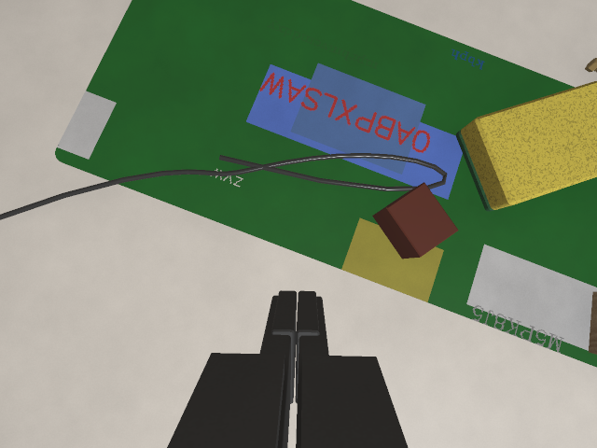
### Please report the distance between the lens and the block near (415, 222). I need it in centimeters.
Around 21.2 cm

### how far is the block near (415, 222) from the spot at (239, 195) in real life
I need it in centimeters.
Around 12.0 cm

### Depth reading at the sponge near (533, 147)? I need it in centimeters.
Around 22.9 cm

